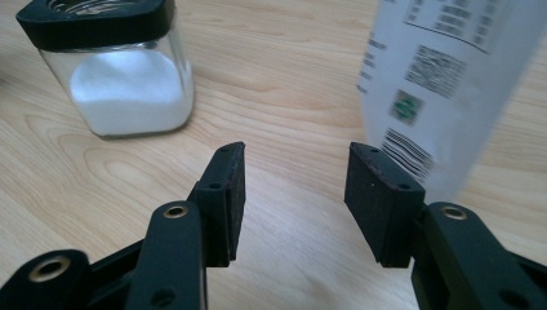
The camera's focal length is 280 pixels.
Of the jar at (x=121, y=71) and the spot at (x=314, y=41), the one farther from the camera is the spot at (x=314, y=41).
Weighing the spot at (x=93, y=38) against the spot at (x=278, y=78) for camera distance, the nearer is the spot at (x=93, y=38).
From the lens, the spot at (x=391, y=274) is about 12.8 cm away.
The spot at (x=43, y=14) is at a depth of 13.9 cm.
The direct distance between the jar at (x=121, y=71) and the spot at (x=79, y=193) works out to 7.6 cm.
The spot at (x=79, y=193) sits 16.3 cm from the camera.
